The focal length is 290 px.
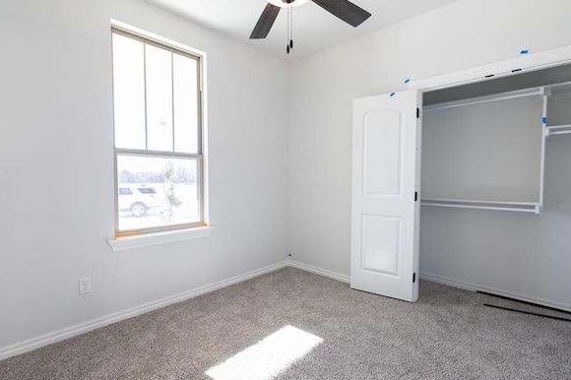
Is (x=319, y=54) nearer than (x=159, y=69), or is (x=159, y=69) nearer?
(x=159, y=69)

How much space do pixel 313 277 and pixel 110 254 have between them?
7.77 feet

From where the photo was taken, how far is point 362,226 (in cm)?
329

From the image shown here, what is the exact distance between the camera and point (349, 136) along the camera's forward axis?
359 cm

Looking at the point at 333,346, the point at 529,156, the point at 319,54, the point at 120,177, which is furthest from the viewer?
the point at 319,54

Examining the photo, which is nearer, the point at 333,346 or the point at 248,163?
the point at 333,346

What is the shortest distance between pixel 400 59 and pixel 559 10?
122 centimetres

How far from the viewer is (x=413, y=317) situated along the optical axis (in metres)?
2.67

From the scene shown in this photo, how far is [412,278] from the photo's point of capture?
2.98 metres

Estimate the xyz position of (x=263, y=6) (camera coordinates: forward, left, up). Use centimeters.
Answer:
(274, 21, 173)

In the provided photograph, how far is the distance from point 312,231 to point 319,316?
1.44 m

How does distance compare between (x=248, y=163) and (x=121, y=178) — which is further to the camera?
(x=248, y=163)

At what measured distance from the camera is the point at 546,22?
7.87 ft

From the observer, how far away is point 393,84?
3.22m

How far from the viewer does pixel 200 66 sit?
10.5 ft

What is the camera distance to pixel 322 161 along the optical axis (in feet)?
12.7

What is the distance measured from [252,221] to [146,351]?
192 cm

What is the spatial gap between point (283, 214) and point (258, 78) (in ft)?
6.14

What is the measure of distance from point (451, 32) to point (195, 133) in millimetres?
2739

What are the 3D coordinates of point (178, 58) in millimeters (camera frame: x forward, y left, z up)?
(3023, 1131, 1384)

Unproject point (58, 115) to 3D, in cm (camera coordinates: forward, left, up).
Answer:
(217, 175, 57)

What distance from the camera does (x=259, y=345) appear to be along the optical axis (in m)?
2.20

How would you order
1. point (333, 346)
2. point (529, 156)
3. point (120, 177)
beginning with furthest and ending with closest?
1. point (529, 156)
2. point (120, 177)
3. point (333, 346)
